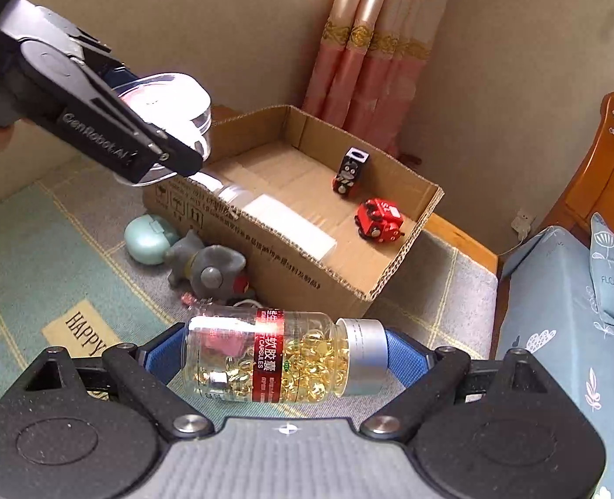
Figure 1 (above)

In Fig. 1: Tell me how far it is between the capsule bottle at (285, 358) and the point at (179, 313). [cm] about 17.5cm
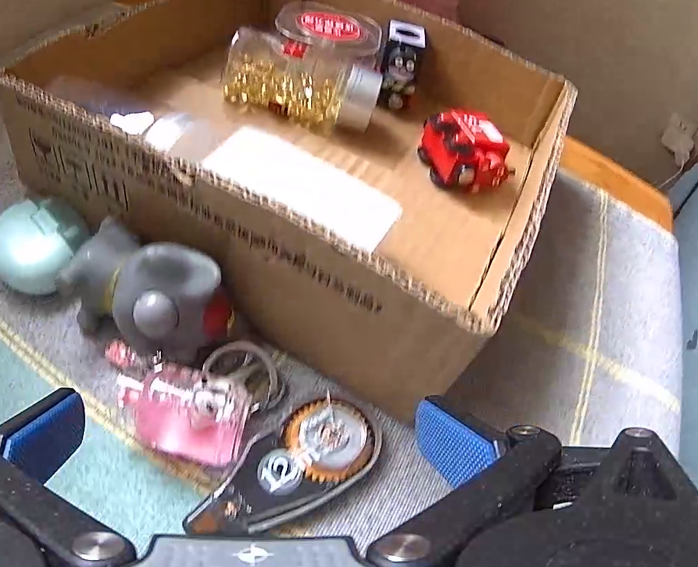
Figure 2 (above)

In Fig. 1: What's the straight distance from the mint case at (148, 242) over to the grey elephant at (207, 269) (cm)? about 7.9cm
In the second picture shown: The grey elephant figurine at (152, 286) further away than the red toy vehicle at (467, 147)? nope
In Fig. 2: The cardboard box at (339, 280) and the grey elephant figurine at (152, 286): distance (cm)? about 6.9cm
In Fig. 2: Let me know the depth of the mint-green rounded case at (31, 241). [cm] about 20.8cm
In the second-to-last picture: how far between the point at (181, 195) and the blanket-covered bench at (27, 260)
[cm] about 18.0cm
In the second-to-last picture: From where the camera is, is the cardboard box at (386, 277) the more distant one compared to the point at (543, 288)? nope
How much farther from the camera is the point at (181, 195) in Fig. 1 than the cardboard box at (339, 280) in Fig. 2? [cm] 9.6cm
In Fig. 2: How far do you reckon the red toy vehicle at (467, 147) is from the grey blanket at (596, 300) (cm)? about 12.2cm
